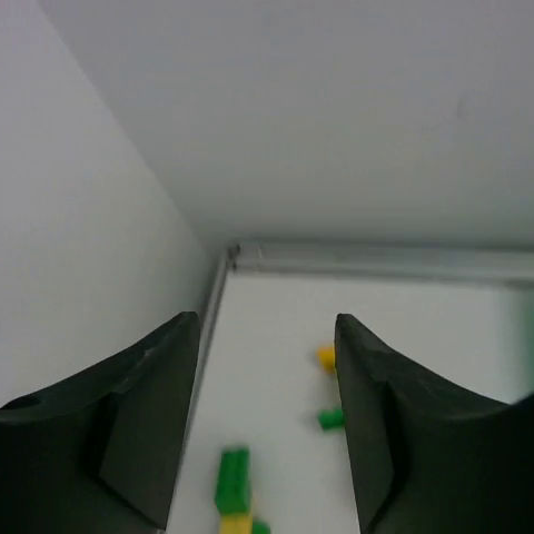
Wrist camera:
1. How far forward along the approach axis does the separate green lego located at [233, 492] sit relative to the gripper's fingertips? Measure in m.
I'd say 0.026 m.
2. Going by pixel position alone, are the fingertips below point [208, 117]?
Yes.
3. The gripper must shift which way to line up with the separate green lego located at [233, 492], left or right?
Left, judging by the image.
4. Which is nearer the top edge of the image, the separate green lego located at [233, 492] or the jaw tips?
The jaw tips are nearer the top of the image than the separate green lego located at [233, 492].
